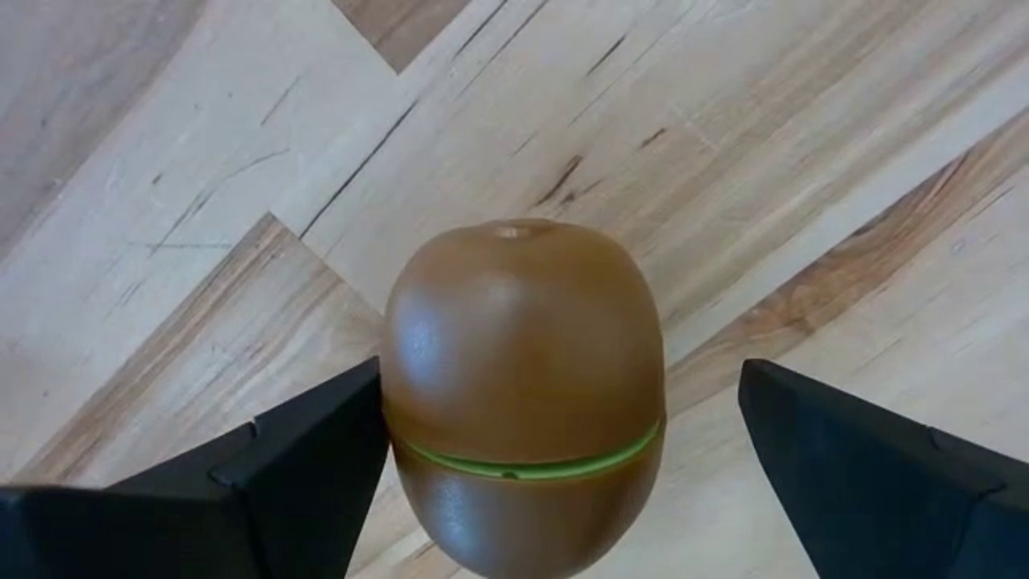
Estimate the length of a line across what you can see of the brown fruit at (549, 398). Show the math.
Actual size ≈ 4.9 cm
Endpoints: (384, 404), (662, 395)
Size in the image = √((662 - 384)² + (404 - 395)²) = 278 px
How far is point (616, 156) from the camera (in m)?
0.107
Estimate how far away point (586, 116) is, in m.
0.104
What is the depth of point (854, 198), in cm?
11.1
